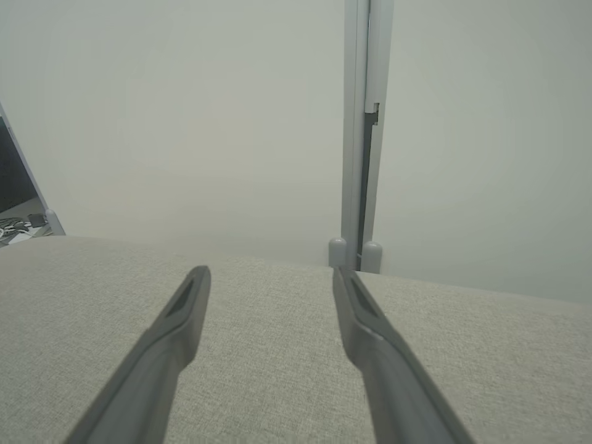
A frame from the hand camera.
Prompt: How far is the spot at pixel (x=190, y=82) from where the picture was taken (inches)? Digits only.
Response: 24.8

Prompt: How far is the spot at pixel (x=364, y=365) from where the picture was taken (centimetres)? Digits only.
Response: 8.2

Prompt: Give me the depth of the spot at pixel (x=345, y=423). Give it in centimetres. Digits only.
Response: 18.3

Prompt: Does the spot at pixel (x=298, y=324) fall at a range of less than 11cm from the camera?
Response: no

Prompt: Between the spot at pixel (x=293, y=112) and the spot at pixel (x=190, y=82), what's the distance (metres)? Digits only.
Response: 0.229

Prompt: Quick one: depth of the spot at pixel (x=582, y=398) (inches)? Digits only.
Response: 7.9

